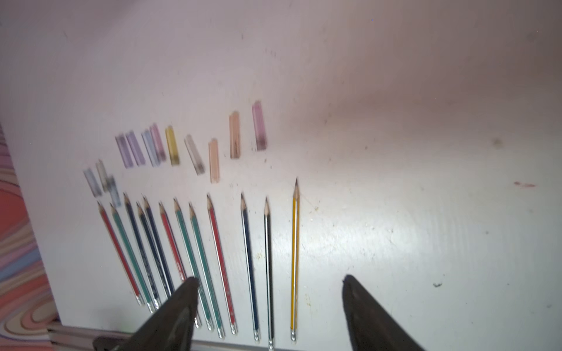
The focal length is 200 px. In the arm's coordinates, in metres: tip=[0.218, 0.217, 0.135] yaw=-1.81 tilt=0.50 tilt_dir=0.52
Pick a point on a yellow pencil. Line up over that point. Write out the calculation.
Yellow pencil: pixel (295, 194)
Going straight down, the gripper lands at: (314, 212)
Error right in the picture ≈ -0.021 m
Error up in the picture ≈ 0.016 m
Picture right, in the arm's axes = (cos(yaw), sin(yaw)) = (cos(-1.81), sin(-1.81)) = (-0.237, -0.972)
Picture up, in the arm's axes = (-sin(yaw), cos(yaw)) = (0.972, -0.237)
Move = error right * picture right + error up * picture up = -0.021 * (-0.237, -0.972) + 0.016 * (0.972, -0.237) = (0.021, 0.017) m
New position = tip + move = (0.218, 0.217) + (0.021, 0.017) = (0.239, 0.234) m
Distance to move = sqrt(0.021^2 + 0.017^2) = 0.027 m
Lined up before moving (within 0.02 m)? 0.027 >= 0.02, so no
